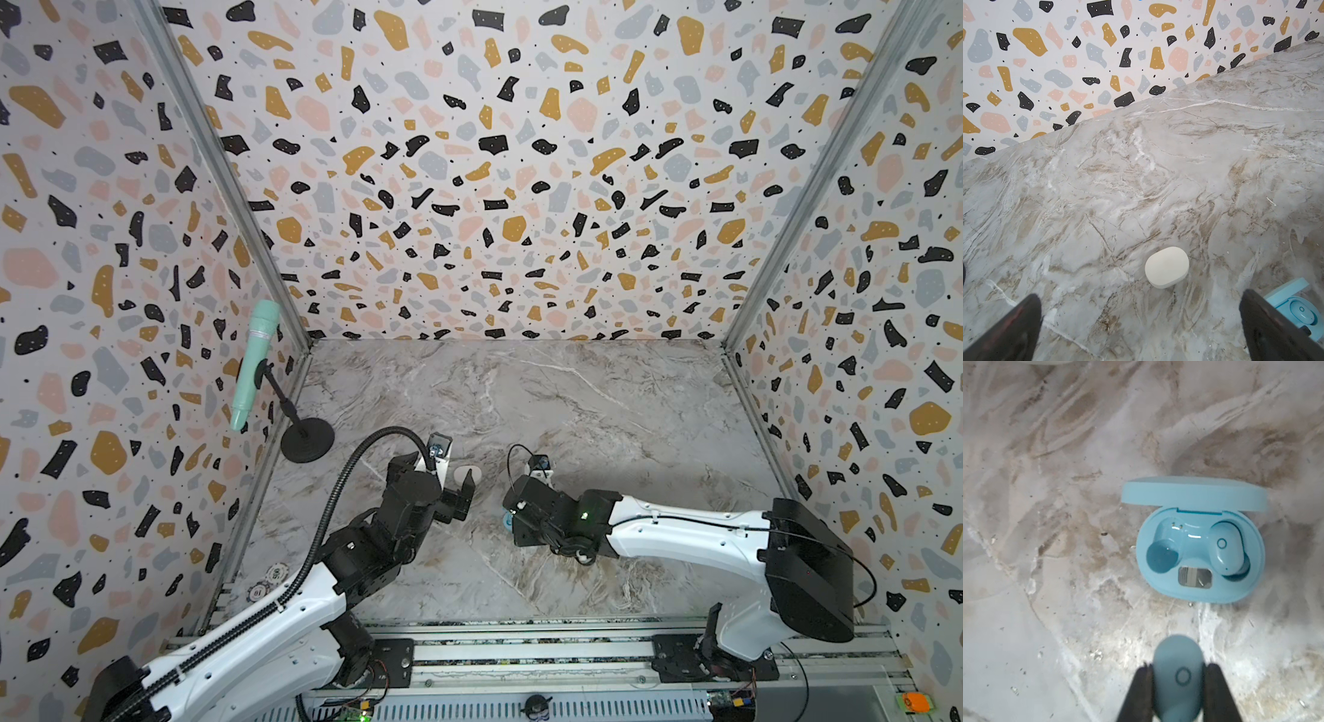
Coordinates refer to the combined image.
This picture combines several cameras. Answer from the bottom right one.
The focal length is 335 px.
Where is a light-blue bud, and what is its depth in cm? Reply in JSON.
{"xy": [1176, 693], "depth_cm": 8.5}
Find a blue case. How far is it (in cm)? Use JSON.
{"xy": [1196, 598], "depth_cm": 15.1}
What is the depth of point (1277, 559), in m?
0.160
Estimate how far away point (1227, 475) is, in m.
0.168
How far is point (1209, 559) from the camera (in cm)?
14.8
